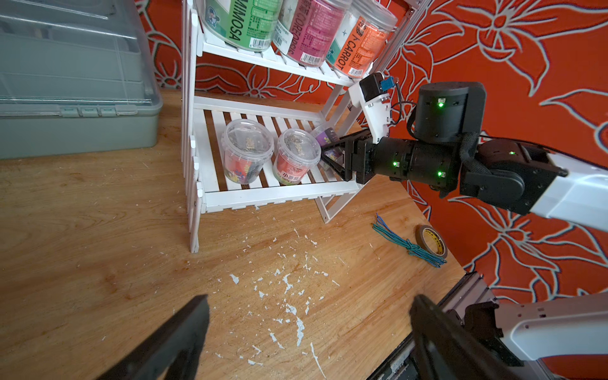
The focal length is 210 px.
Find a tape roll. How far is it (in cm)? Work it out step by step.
Pixel: (427, 231)
Edge pixels: (416, 229), (447, 252)
Size in pixels = √((447 − 416)² + (252 − 229)²) = 39 px
Real size ≈ 11.3 cm
Distance from the camera = focal length × real size / size in pixels = 210 × 11.3 / 39 = 60.8 cm
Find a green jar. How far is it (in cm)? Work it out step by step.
Pixel: (241, 21)
Edge pixels: (205, 25), (275, 25)
Size in pixels = 275 − 205 = 70 px
Real size ≈ 7.6 cm
Distance from the camera = focal length × real size / size in pixels = 210 × 7.6 / 70 = 22.8 cm
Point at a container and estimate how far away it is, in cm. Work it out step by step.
Pixel: (248, 141)
Edge pixels: (230, 179), (258, 122)
Size in pixels = √((258 − 230)² + (179 − 122)²) = 64 px
Real size ≈ 8.7 cm
Distance from the camera = focal length × real size / size in pixels = 210 × 8.7 / 64 = 28.5 cm
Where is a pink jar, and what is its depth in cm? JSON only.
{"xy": [309, 19], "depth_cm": 25.3}
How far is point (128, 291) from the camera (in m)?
0.30
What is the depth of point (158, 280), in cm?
32.0
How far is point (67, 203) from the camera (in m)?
0.33
